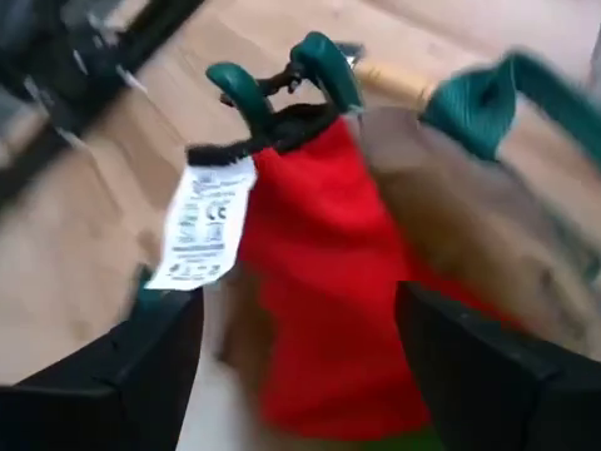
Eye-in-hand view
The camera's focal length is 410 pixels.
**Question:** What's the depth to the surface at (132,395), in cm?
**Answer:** 5.9

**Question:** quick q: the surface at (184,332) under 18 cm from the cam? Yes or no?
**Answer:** yes

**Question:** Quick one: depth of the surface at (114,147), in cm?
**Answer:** 46.2

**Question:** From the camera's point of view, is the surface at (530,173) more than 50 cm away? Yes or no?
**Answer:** no

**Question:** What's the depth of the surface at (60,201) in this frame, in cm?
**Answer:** 46.8

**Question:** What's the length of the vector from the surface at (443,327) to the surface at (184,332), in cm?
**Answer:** 5.4

